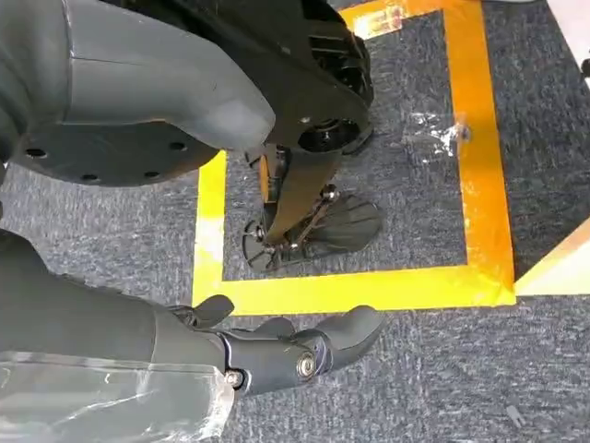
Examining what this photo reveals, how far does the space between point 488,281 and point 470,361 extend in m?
0.119

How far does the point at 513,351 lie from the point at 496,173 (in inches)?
10.53

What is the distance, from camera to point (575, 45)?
2.103 feet

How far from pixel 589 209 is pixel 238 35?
60.2cm

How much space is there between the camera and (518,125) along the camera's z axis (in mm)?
653

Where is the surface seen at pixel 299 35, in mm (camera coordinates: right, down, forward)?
(2, -109, 236)

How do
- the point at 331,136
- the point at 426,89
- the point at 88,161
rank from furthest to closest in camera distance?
the point at 426,89
the point at 331,136
the point at 88,161

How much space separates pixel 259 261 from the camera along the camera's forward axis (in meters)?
0.731

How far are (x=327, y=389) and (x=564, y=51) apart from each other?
666 mm

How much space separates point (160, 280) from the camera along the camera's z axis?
801mm

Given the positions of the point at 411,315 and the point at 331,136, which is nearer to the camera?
the point at 331,136

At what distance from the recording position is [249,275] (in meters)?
0.739

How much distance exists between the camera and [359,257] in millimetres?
678

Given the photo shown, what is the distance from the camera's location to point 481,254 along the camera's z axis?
0.619 m

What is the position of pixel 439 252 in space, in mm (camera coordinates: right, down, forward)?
(226, 49, 639)

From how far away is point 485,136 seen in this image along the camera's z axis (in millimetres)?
665

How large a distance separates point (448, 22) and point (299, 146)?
58.1 cm

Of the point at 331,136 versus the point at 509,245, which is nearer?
the point at 331,136

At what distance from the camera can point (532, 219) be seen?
609 mm

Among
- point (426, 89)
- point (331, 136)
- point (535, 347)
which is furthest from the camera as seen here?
point (426, 89)

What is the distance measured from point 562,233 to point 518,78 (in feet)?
0.869

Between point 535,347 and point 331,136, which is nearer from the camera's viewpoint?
point 331,136

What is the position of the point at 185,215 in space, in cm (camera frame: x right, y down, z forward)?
(-22.7, -1.2, 82.0)
